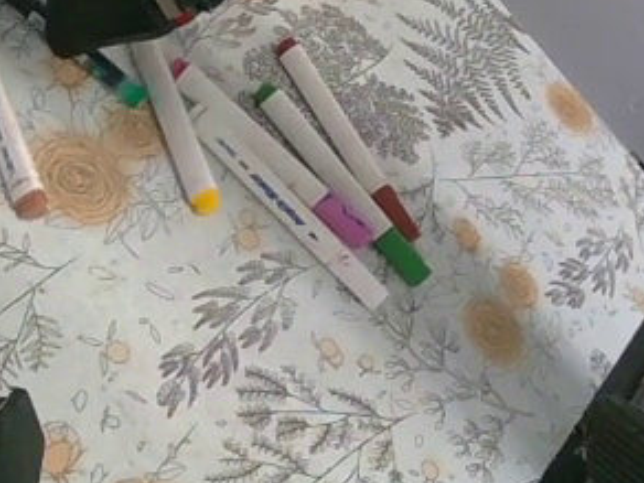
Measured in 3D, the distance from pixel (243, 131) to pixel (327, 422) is 14.0 cm.
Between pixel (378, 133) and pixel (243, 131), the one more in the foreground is pixel (243, 131).
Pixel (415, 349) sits 44.6 cm from the camera.
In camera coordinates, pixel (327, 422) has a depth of 39.7 cm.
